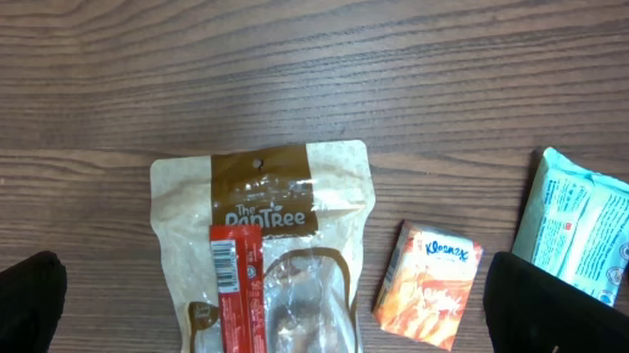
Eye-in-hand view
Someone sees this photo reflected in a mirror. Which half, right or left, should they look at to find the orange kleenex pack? left
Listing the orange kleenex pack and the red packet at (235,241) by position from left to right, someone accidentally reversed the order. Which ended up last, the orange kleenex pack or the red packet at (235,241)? the red packet
